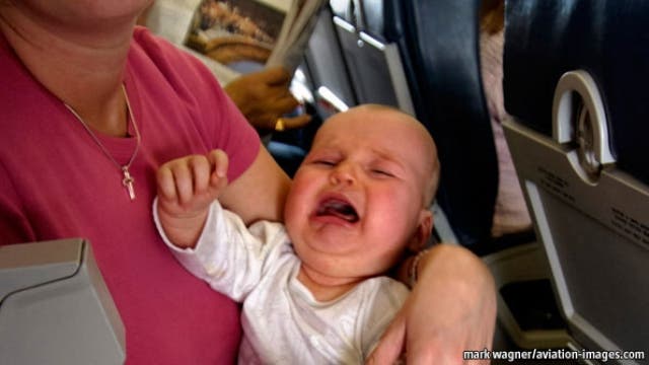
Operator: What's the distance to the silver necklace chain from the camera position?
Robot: 44.0 inches.
